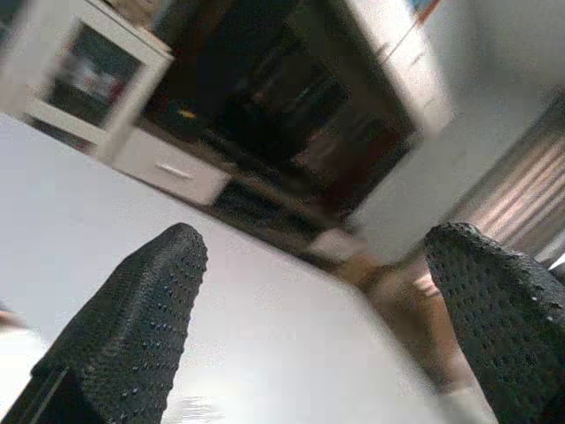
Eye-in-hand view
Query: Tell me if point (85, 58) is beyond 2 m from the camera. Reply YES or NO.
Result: NO
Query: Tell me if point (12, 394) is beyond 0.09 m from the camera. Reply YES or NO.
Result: YES
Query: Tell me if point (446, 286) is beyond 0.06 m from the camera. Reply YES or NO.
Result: YES
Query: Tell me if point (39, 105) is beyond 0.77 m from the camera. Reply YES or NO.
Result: YES
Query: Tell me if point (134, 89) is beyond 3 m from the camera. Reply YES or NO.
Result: NO
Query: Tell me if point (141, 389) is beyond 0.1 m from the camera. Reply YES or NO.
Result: NO
